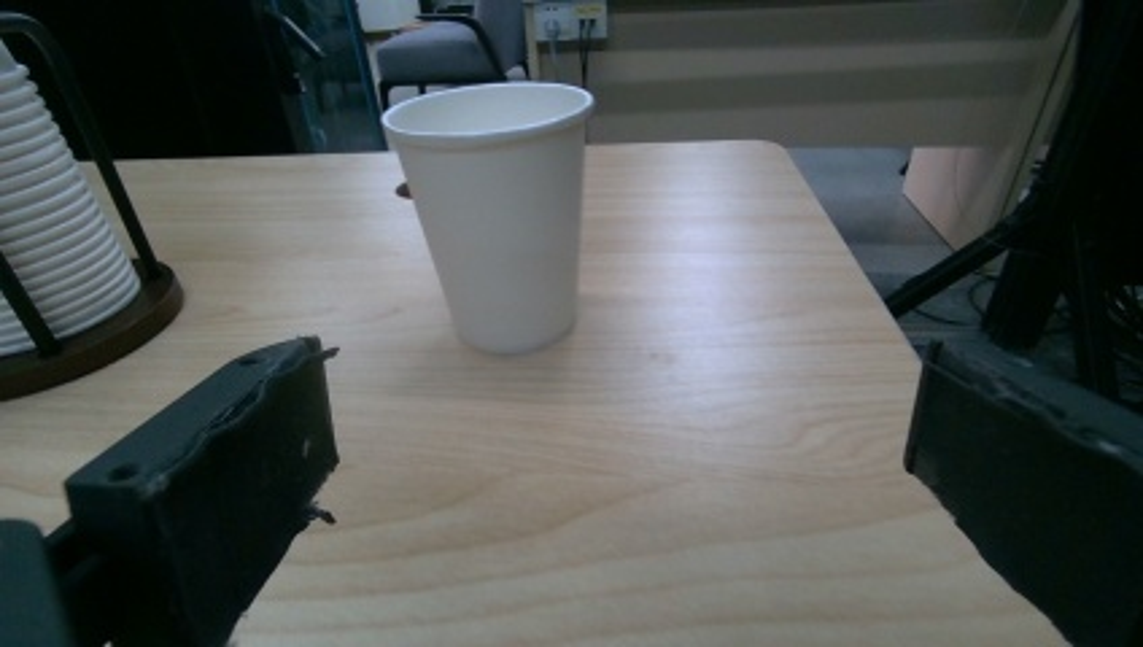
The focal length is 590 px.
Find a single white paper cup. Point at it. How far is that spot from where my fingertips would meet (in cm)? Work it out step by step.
Where the fingertips would meet: at (616, 357), depth ≈ 11.2 cm
Single white paper cup: at (494, 211), depth ≈ 19.7 cm
Ahead = object depth - fingertip depth = 19.7 - 11.2 = 8.5 cm
Right of the fingertips ≈ -3.4 cm
Down from the fingertips ≈ -4.4 cm
Straight-line distance = √(ahead² + right² + down²) = √(8.5² + (-3.4)² + (-4.4)²) = 10.2 cm
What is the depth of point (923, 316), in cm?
138.6
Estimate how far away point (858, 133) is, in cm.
143.4
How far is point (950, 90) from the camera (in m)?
1.357
